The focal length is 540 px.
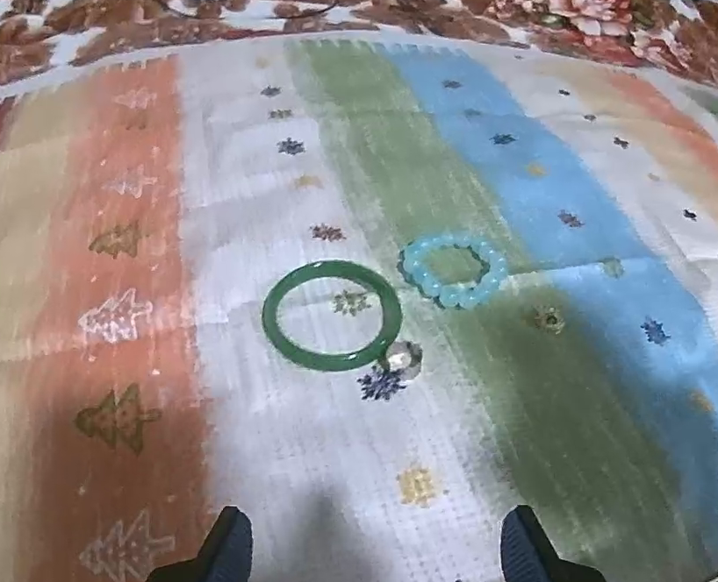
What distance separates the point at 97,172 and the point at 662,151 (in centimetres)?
55.6

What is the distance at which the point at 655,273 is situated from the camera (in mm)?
361

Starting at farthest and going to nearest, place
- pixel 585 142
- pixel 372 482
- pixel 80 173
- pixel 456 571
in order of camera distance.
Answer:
pixel 585 142, pixel 80 173, pixel 372 482, pixel 456 571

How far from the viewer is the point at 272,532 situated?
205mm

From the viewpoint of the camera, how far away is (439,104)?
0.508m

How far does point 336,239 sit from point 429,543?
0.199 m

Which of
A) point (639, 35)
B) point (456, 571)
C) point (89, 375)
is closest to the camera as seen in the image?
point (456, 571)

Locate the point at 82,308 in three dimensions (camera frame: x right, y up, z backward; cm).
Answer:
(-15.9, -0.4, -28.4)

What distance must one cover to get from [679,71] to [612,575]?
946 mm

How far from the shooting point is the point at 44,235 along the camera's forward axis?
327 millimetres

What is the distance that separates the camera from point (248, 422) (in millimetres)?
244

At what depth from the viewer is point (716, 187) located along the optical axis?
1.611 feet

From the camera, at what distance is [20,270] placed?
303mm

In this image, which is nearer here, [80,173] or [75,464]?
[75,464]

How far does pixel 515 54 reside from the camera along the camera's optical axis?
0.662 metres

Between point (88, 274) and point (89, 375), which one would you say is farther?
point (88, 274)

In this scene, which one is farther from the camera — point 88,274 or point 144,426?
point 88,274

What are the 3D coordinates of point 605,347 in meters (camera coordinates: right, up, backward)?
(0.149, -0.030, -0.303)

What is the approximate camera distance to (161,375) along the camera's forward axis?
25.7 centimetres

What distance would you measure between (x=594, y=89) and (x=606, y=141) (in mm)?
164

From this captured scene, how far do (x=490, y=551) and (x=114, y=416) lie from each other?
18.7cm

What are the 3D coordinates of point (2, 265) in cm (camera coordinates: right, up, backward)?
(-23.8, 2.8, -30.5)

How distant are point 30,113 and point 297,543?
0.496 m
